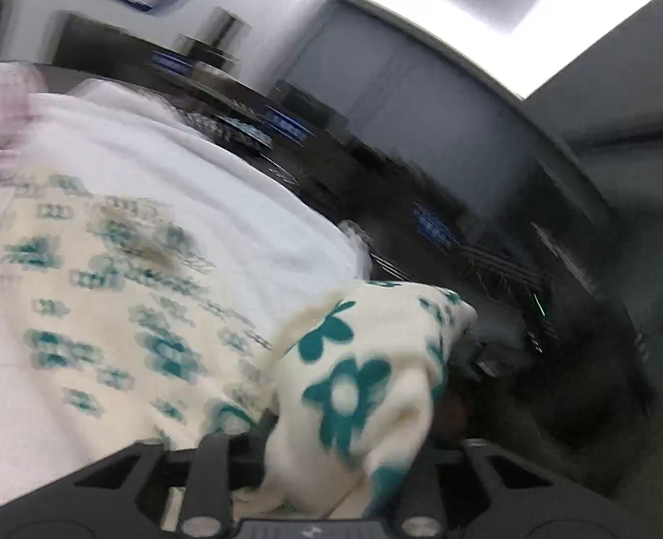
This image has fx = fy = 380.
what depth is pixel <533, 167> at 4.04 m.
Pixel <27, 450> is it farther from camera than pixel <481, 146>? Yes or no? No.
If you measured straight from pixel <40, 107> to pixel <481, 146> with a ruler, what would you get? 4.51 m.
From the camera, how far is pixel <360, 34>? 4.02 m.
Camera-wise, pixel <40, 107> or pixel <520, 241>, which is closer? Pixel <40, 107>.
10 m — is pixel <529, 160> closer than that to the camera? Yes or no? Yes.
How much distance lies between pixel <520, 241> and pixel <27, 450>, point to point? 4.88 m.
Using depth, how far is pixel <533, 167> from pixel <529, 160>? 0.10 m.
